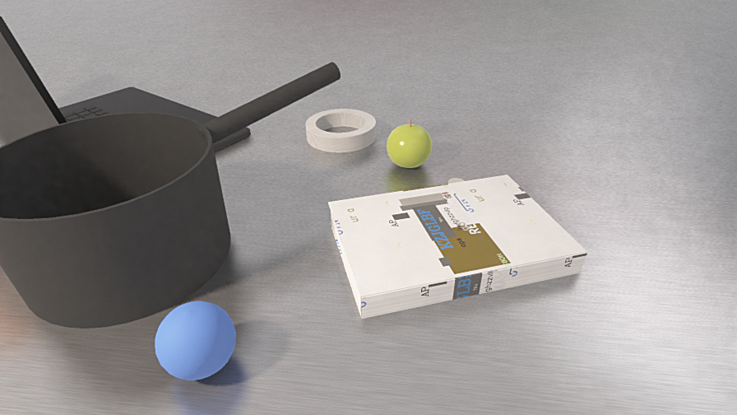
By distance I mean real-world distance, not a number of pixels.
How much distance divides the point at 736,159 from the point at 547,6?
1072mm

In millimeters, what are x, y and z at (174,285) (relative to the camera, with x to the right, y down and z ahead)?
(-171, 69, 399)

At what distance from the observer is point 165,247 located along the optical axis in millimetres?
376

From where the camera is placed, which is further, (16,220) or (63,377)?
(63,377)

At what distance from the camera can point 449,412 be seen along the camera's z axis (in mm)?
318

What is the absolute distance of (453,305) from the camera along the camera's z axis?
40.3 centimetres

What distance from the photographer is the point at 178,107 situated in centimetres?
76.9

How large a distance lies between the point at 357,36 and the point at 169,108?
607 millimetres

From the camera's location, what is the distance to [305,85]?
500mm

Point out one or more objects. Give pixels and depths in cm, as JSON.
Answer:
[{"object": "ball", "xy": [195, 340], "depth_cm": 31.3}, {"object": "pot", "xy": [134, 235], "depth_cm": 35.2}, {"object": "book", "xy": [447, 244], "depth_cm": 43.3}]

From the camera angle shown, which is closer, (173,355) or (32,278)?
(173,355)

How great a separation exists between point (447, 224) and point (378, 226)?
70 mm

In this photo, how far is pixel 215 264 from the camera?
17.22 inches

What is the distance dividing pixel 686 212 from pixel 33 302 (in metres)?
0.67

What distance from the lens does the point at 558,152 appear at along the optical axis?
642 mm

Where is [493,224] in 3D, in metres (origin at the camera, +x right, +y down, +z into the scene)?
(0.127, 0.017, 0.459)

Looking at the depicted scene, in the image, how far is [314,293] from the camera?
417mm

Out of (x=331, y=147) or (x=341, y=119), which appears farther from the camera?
(x=341, y=119)
